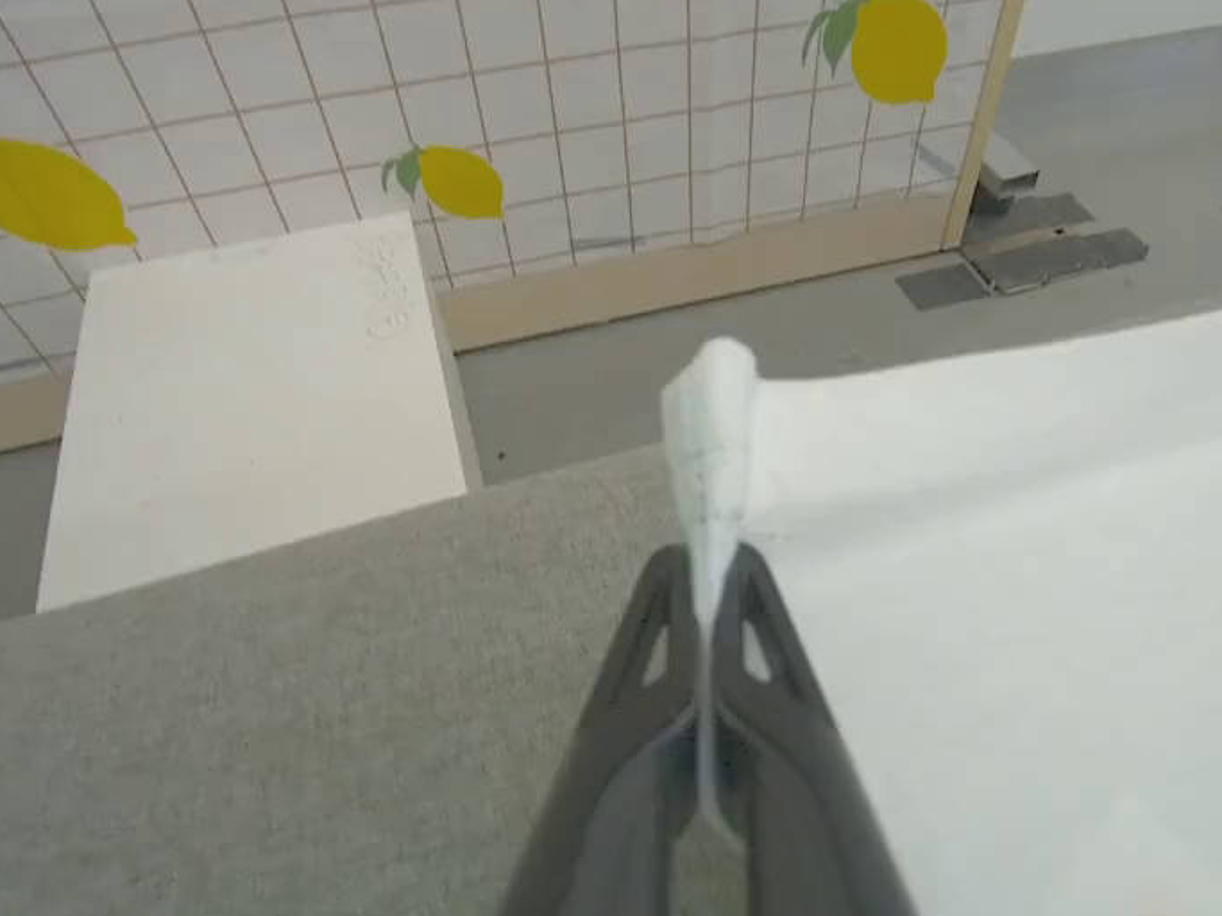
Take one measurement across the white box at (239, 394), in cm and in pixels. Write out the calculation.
True span ≈ 23.1 cm
Endpoints: (64, 444), (448, 336)
Span in pixels = √((448 − 64)² + (444 − 336)²) = 399 px
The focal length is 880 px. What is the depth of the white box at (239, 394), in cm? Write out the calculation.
Depth = focal length × true span / span in pixels = 880 × 23.1 / 399 = 50.9 cm
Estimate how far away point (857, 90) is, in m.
0.67
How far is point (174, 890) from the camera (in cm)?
14.6
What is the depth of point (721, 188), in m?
0.70
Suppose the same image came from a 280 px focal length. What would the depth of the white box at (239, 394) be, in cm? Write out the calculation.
Depth = focal length × true span / span in pixels = 280 × 23.1 / 399 = 16.2 cm
